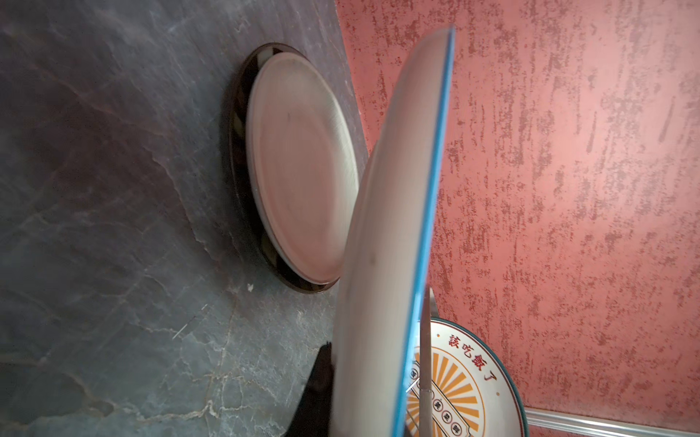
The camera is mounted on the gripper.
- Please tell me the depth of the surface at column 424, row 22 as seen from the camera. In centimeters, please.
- roughly 41.6cm
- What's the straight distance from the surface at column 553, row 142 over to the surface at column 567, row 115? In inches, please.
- roughly 1.7in
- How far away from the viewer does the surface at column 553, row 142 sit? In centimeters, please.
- roughly 43.6cm
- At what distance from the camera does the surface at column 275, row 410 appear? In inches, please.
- roughly 8.2in
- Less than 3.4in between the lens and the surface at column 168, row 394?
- no
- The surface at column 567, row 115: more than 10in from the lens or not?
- yes
